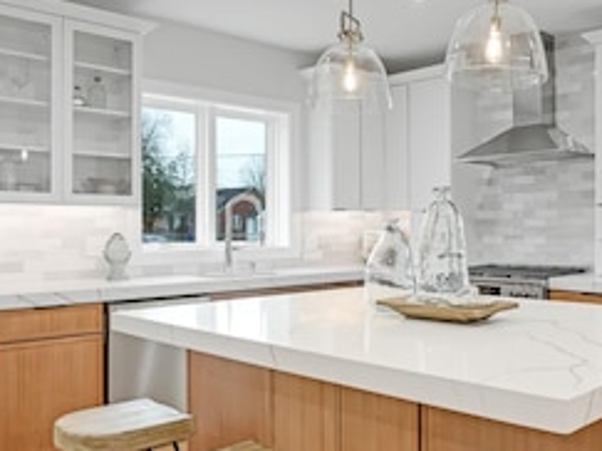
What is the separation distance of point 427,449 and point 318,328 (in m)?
0.49

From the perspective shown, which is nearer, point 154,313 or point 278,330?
point 278,330

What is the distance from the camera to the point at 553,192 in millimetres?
4829

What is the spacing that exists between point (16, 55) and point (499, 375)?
3.51 metres

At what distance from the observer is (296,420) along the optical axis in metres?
2.32

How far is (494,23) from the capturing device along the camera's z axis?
2177 millimetres

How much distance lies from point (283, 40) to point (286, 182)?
3.45 ft

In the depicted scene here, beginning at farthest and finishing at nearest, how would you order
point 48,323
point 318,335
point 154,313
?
point 48,323
point 154,313
point 318,335

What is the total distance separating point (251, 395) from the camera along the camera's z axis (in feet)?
8.29

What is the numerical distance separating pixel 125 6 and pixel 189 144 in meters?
1.00

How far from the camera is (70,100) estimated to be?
167 inches

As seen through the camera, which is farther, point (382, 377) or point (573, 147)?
point (573, 147)

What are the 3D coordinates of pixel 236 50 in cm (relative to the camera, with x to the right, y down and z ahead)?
(-41, -124, 527)

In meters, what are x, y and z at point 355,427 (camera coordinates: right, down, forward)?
(0.17, 0.60, 2.10)

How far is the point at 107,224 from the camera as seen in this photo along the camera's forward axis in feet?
15.6

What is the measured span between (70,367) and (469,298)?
7.76 ft

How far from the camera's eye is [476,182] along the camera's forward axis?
528 centimetres

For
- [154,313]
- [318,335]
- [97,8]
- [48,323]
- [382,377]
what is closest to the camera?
[382,377]

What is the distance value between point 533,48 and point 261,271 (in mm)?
3362

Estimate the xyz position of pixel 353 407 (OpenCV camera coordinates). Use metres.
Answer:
(0.17, 0.54, 2.11)

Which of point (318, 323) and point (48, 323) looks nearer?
point (318, 323)

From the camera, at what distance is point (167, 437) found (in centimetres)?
242

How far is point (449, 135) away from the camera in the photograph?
5.03 metres
